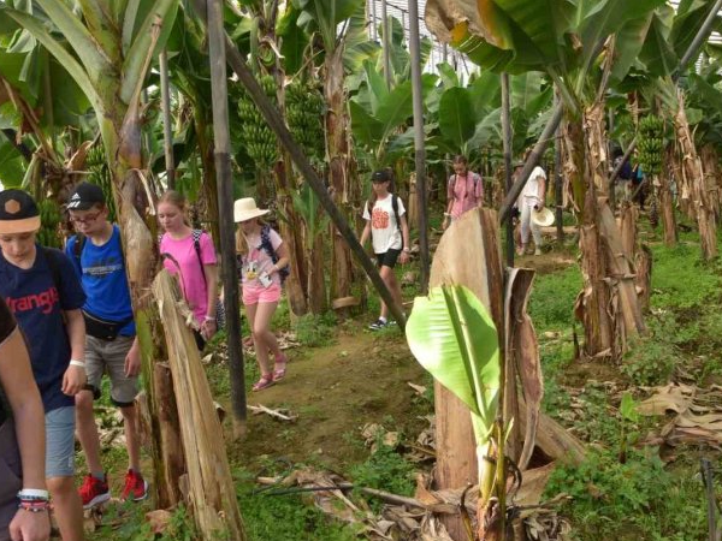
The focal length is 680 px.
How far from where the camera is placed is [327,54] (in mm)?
6497

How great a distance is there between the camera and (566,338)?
6.06 metres

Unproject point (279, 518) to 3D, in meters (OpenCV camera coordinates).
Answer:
(-0.38, 1.16, 3.17)

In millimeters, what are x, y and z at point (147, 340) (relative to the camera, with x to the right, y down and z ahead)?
(-918, 303, 2863)

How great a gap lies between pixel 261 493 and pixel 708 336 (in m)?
4.22

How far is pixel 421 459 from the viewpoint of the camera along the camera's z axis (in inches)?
153

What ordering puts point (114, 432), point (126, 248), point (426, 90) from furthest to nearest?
1. point (426, 90)
2. point (114, 432)
3. point (126, 248)

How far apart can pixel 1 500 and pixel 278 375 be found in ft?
12.5

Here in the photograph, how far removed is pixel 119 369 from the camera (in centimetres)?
351

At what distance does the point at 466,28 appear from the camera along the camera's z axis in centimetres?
419

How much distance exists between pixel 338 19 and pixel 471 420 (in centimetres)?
489

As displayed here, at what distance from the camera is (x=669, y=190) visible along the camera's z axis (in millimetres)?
10426

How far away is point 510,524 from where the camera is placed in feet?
4.95

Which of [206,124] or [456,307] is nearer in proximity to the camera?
[456,307]

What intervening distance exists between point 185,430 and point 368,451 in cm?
166

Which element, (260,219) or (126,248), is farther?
(260,219)

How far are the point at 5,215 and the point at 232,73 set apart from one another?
437cm

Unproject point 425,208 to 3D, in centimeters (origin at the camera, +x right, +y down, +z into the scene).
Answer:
(59, -58, 644)

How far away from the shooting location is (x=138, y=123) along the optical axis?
283cm

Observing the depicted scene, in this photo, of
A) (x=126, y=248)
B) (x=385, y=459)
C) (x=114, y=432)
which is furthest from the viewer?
(x=114, y=432)

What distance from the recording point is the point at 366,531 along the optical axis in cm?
282

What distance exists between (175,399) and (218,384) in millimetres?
2765
